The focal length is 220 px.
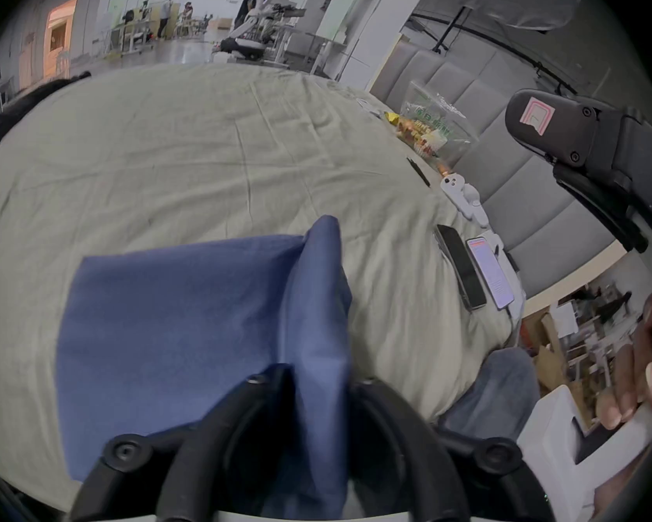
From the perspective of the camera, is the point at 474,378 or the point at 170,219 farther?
the point at 474,378

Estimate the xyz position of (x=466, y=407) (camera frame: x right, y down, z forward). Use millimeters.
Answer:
(169, 170, 190)

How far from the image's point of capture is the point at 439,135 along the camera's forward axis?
50.9 cm

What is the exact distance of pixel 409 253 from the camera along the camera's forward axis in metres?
0.309

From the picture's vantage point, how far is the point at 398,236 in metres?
0.320

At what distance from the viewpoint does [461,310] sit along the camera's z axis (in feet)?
0.992

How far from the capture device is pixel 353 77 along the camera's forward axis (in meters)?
2.298

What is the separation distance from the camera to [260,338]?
0.159 meters

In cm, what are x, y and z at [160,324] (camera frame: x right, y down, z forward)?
(-12.4, 4.7, 13.1)

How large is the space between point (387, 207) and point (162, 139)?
371 millimetres

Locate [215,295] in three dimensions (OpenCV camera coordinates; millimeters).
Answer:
(-85, 26, 157)

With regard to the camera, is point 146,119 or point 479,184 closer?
point 146,119

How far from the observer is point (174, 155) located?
0.760 feet

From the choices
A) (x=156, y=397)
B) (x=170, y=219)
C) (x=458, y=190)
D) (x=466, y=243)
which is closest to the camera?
(x=156, y=397)

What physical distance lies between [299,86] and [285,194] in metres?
0.579

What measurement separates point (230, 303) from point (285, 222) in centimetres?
11.8

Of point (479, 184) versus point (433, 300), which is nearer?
point (433, 300)

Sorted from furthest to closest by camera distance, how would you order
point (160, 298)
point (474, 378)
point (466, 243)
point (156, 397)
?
point (466, 243) → point (474, 378) → point (160, 298) → point (156, 397)

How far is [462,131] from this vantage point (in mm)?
446

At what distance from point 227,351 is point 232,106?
0.456m

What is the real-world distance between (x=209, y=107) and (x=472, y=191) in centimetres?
66.3

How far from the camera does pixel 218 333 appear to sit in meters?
0.147

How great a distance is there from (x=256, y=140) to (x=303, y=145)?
0.084 metres
